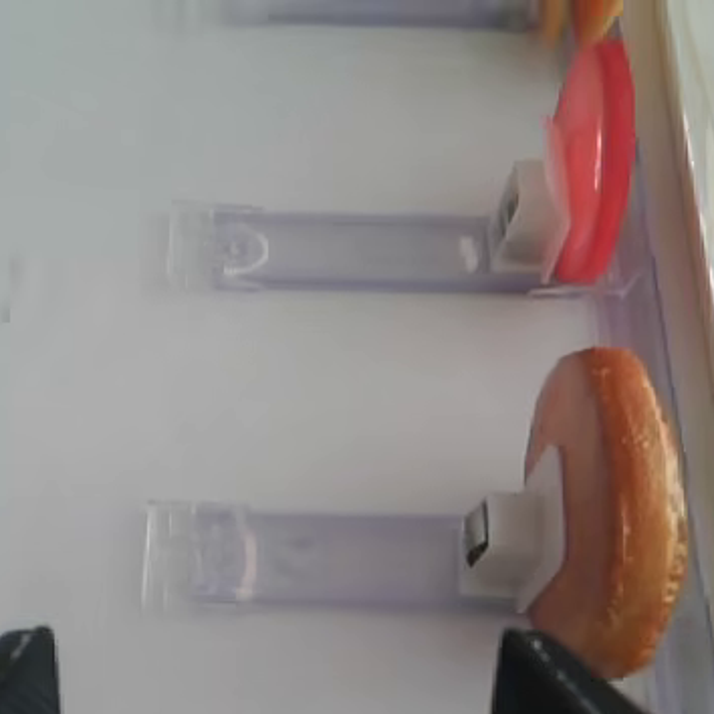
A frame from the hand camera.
How far away along the pointing direction is the bun @ 612,507 from the gripper fingertips? Measure in cm. Round it. Use a full sentence.
The forward offset of the bun @ 612,507 from the gripper's fingertips along the gripper's pointing direction is 12 cm.
hmm, the bun @ 612,507... left of my hand or right? Use a full sentence.
With the gripper as reference, the bun @ 612,507 sits to the right.
